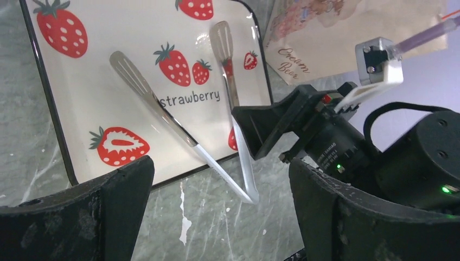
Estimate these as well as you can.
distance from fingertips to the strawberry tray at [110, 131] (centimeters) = 18
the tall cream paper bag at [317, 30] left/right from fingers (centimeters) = right 15
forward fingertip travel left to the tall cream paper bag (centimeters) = 29
